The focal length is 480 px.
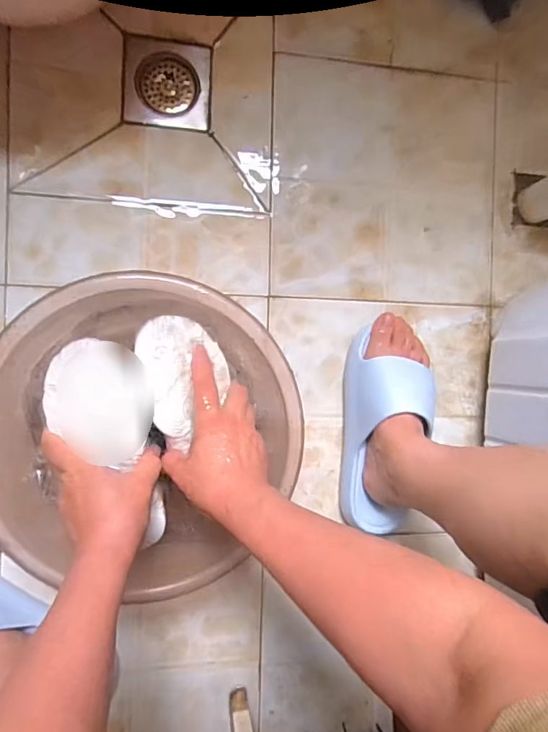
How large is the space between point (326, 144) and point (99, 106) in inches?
10.82

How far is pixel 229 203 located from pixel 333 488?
37.5cm

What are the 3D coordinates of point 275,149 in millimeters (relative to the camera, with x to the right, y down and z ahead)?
(1, -267, 587)

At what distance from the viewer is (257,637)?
23.04 inches

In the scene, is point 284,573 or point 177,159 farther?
point 177,159

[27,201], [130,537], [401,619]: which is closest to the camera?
[401,619]

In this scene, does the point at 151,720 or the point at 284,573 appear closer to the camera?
the point at 284,573

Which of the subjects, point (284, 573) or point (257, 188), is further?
point (257, 188)

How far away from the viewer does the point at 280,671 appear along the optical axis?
1.932 ft

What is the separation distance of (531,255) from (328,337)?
0.313m

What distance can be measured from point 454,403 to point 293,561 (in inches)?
15.36

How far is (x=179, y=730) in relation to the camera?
22.54 inches

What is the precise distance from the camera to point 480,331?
0.634 metres

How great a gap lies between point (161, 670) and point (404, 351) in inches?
18.78

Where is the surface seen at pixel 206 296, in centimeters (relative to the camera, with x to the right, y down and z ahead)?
(-6.5, -6.7, 46.0)

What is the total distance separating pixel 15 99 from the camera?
54.2 centimetres

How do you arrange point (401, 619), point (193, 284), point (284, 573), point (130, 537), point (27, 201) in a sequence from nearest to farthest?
point (401, 619), point (284, 573), point (130, 537), point (193, 284), point (27, 201)

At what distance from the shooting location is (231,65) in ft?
1.938

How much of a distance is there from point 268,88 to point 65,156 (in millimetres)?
258

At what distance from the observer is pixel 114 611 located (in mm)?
342

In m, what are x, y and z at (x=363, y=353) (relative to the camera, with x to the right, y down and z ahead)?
(0.108, -0.015, 0.576)

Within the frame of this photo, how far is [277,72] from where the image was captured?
0.590 meters

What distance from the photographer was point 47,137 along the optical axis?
54.9 cm
